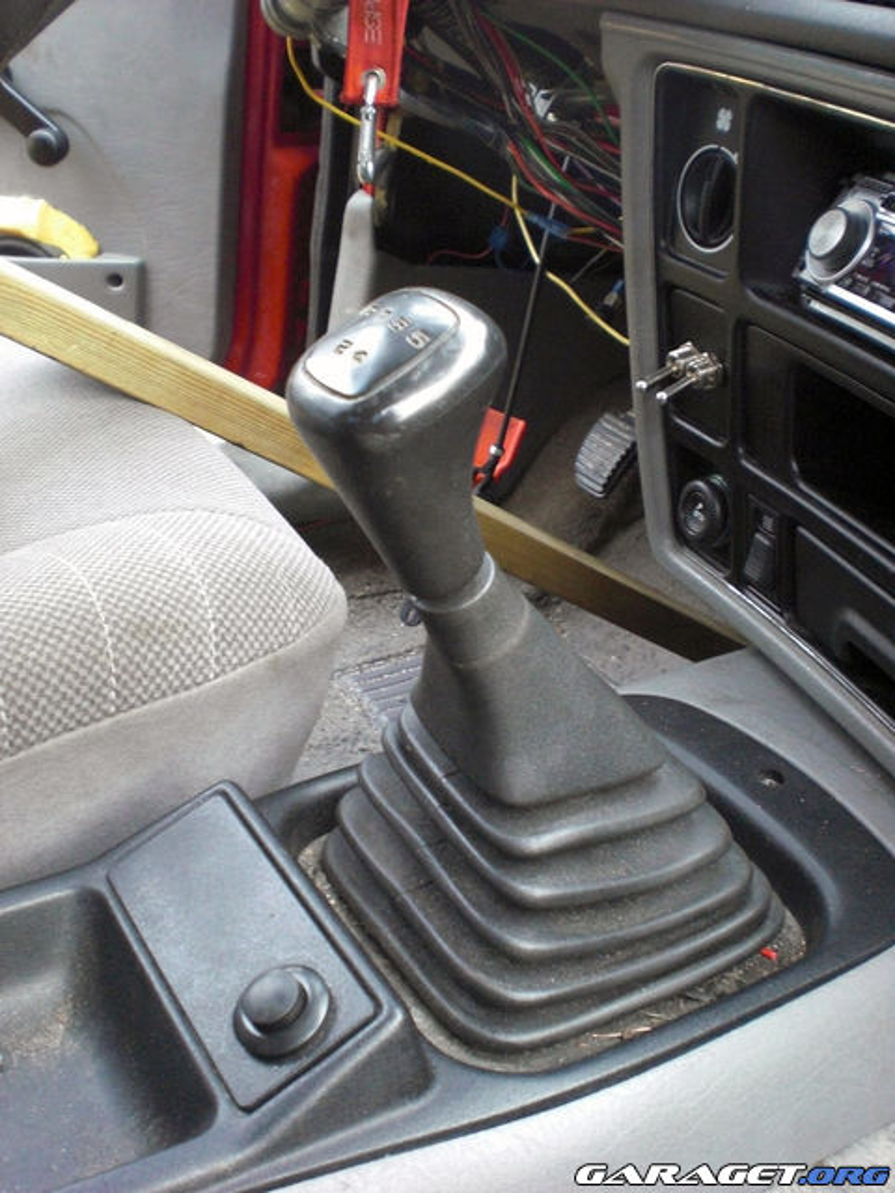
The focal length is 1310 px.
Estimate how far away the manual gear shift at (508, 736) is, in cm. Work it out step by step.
Opposite edges: (305, 352), (629, 1015)
Physical size ≈ 25.8 cm
Size in pixels = √((629 − 305)² + (1015 − 352)²) = 738 px
Distance = focal length × physical size ÷ size in pixels = 1310 × 25.8 ÷ 738 = 45.8 cm
